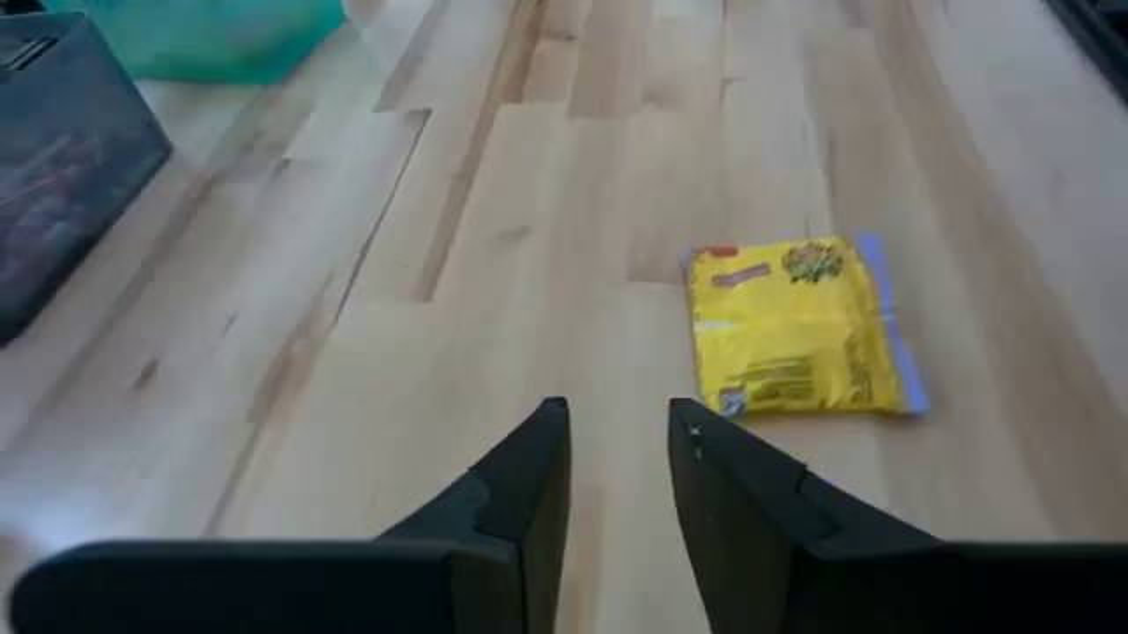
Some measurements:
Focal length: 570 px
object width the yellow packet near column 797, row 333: 0.07 m
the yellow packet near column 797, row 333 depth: 0.20 m
